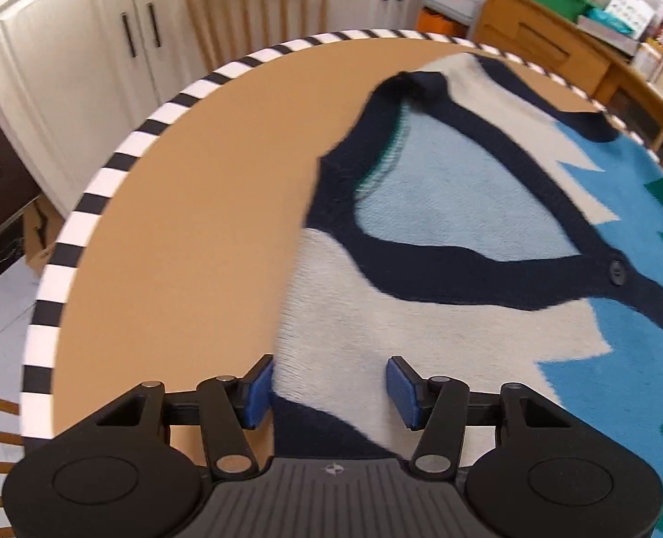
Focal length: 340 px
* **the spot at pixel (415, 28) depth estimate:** 43 inches
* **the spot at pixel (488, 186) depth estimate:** 10 inches
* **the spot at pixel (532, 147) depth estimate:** 11 inches
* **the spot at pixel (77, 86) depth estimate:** 27 inches
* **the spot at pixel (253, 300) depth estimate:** 8 inches
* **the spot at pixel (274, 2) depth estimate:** 30 inches
